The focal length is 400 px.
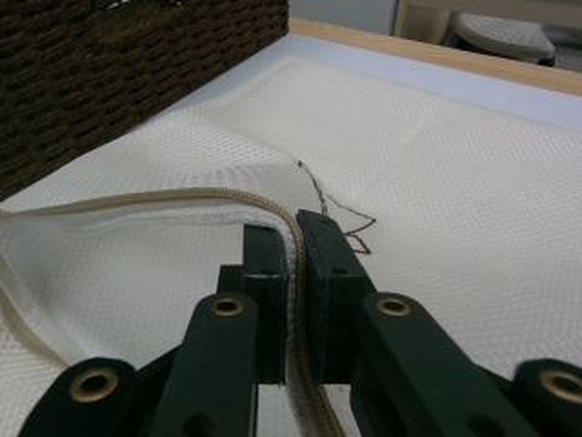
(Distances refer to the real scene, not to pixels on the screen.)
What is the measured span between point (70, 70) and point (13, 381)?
0.191m

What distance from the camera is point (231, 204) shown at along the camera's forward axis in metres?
0.130

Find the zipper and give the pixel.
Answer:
(142, 195)

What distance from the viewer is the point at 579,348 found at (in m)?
0.175

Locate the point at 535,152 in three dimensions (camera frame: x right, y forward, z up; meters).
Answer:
(0.158, 0.271, 0.043)

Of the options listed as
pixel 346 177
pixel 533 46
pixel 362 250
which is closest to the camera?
pixel 362 250

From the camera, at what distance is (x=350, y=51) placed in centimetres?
39.4

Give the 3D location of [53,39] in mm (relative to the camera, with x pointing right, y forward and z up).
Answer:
(-146, 230, 111)

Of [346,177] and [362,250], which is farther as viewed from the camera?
[346,177]

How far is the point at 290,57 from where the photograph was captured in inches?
15.13

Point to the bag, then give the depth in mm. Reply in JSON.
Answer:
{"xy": [459, 182], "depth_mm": 252}

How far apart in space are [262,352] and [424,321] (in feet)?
0.103

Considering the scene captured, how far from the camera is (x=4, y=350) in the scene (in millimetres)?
164

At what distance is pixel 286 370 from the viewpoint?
0.295 ft

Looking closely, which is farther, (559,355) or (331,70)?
(331,70)

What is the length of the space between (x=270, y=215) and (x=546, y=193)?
202 mm

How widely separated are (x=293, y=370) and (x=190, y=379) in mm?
42

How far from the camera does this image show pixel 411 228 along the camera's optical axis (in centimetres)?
22.5

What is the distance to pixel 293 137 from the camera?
291mm
